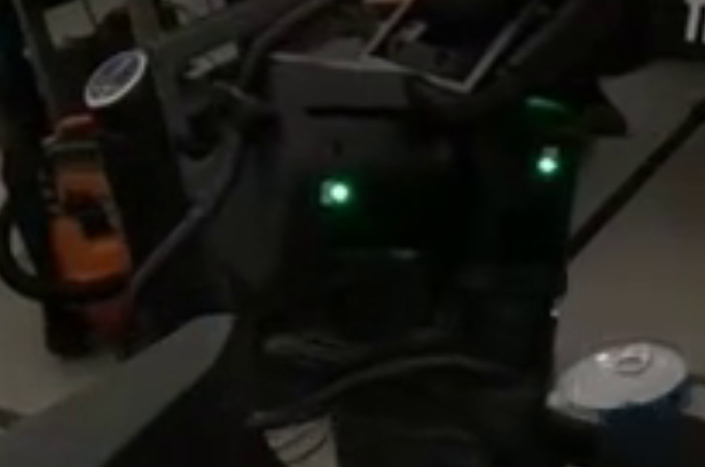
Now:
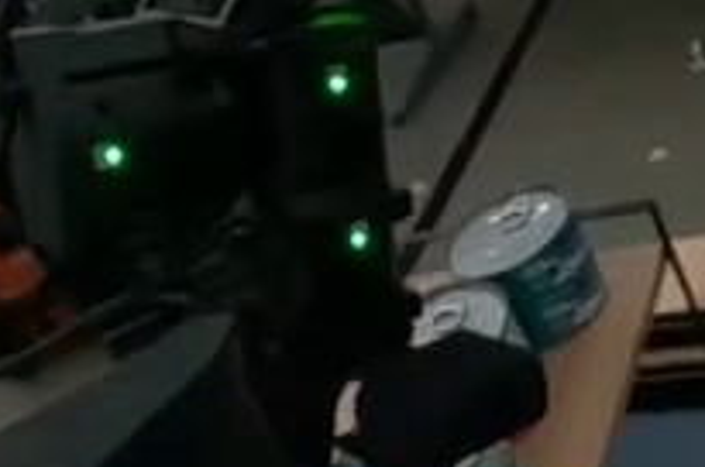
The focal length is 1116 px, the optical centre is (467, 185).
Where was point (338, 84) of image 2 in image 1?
moved
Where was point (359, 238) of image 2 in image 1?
moved
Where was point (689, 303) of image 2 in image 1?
out of view
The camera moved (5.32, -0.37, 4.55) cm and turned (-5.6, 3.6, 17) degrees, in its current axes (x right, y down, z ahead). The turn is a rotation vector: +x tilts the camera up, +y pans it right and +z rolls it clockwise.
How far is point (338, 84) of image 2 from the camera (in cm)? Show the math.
In image 1: it moved, so can't triangulate
Depth ≈ 38.9 cm
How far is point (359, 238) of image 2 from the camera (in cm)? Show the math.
In image 1: it moved, so can't triangulate
Depth ≈ 40.2 cm
